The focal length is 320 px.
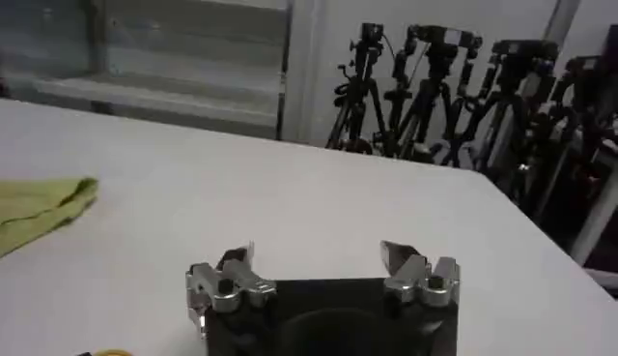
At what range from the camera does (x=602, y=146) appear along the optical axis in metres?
1.005

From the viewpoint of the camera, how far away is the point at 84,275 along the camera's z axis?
0.880 feet

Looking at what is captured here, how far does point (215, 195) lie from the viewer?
42.1 centimetres

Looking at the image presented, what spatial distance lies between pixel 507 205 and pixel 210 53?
1283 millimetres

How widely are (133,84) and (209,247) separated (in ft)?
3.912

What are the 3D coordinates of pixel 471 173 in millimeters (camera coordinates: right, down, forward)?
(314, -21, 630)

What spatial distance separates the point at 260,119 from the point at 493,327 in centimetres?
91.5

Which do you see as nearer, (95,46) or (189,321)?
(189,321)

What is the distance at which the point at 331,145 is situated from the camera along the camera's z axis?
1177 millimetres

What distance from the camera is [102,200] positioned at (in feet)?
1.234

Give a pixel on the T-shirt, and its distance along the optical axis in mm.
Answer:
(43, 209), 336 mm

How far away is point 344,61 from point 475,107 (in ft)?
1.971

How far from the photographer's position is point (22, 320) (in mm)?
224

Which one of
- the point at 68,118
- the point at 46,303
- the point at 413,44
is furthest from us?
the point at 413,44

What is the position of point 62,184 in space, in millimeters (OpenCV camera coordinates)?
(-301, 0, 380)

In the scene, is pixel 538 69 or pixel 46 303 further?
pixel 538 69

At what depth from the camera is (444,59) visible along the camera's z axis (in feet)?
3.573

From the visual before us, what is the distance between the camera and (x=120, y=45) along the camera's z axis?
1.396 m
